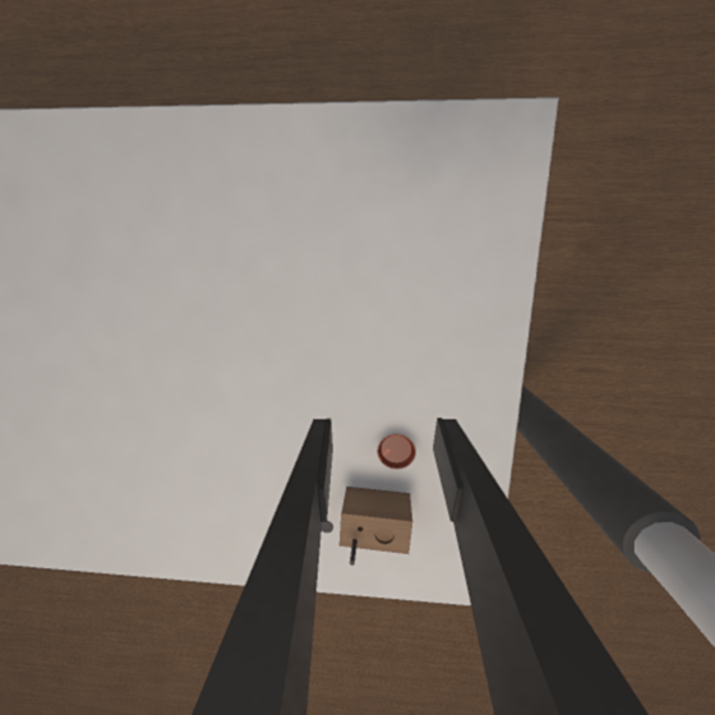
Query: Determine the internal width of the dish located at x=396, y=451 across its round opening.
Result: 47 mm
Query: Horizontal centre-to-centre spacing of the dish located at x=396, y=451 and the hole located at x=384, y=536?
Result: 88 mm
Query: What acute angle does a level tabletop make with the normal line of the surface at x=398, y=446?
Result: 90 degrees
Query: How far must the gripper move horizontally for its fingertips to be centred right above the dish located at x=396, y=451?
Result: 155 mm
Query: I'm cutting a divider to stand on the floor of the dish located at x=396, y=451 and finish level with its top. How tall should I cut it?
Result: 7 mm
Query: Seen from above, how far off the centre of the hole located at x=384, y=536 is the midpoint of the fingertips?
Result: 241 mm
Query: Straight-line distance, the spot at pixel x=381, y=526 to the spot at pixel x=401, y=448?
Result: 96 mm
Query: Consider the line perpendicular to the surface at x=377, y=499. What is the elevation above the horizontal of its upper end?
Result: 0 degrees
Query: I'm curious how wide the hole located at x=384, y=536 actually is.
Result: 24 mm
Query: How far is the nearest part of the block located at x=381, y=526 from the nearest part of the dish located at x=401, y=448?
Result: 38 mm
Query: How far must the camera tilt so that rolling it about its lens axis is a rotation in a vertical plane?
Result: 76 degrees
